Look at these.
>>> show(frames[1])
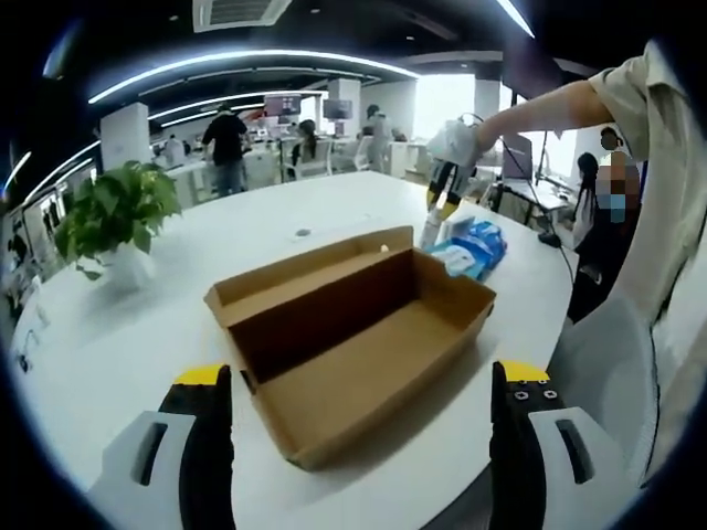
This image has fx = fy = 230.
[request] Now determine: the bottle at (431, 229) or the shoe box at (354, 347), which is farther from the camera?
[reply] The bottle.
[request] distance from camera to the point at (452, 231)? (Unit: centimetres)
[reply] About 53.4 centimetres.
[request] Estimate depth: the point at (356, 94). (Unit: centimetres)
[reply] About 509.1 centimetres.
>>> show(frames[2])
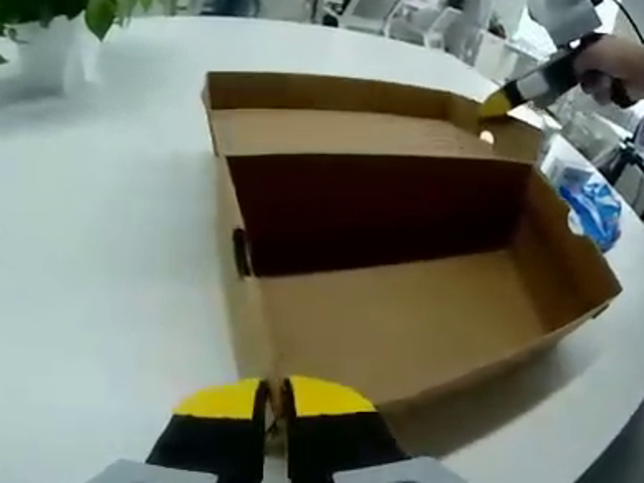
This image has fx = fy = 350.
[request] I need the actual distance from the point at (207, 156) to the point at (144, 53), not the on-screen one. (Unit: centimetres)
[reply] About 39.8 centimetres.
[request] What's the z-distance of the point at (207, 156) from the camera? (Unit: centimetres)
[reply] About 34.4 centimetres.
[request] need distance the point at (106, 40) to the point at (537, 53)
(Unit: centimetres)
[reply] About 529.7 centimetres.
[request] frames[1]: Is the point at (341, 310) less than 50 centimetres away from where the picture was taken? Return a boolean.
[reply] True
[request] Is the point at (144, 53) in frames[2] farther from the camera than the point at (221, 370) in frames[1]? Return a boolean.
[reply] True
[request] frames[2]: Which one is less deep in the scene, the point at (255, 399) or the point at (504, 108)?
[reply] The point at (255, 399).
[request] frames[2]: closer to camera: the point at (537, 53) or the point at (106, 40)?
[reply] The point at (106, 40).
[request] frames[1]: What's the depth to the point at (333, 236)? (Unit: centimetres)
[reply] About 57.8 centimetres.
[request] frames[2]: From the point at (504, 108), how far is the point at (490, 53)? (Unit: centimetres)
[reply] About 436.1 centimetres.
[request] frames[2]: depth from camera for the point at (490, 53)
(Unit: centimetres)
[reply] About 354.3 centimetres.
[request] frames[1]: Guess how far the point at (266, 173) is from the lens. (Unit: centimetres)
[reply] About 279.5 centimetres.
